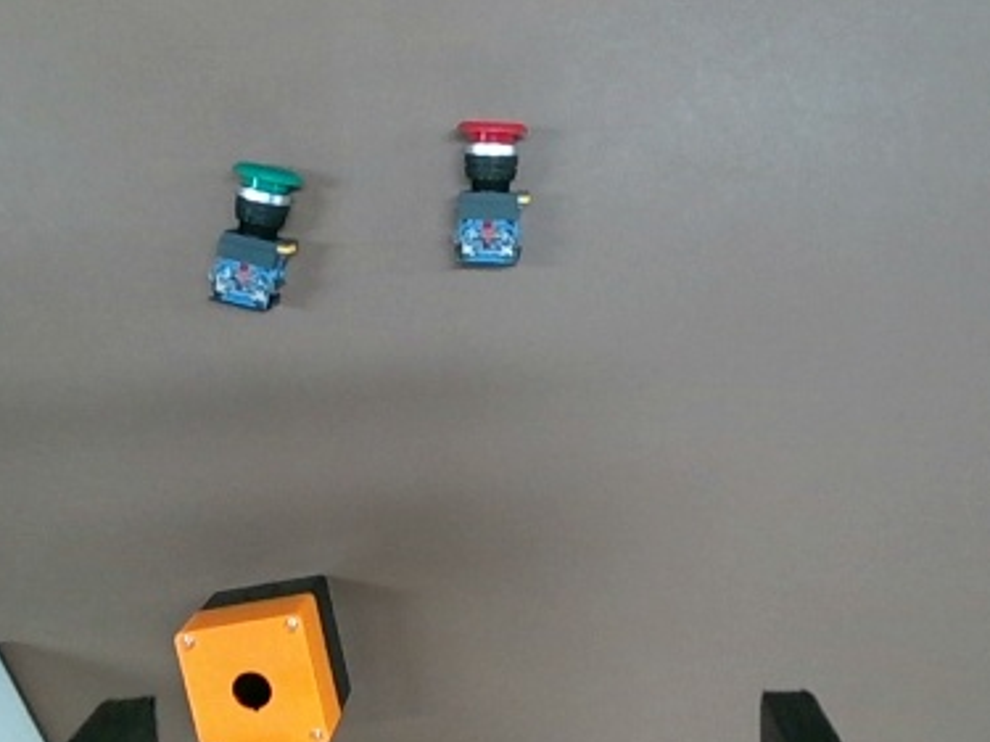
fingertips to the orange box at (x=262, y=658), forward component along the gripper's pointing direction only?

~381 millimeters

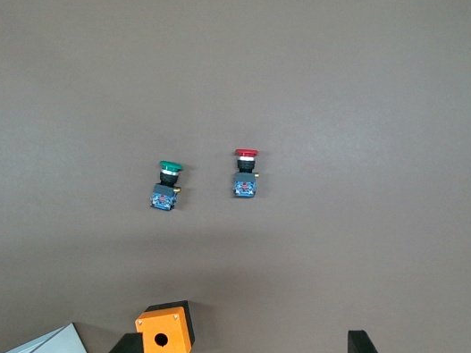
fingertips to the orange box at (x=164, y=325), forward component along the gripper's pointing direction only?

~377 millimeters

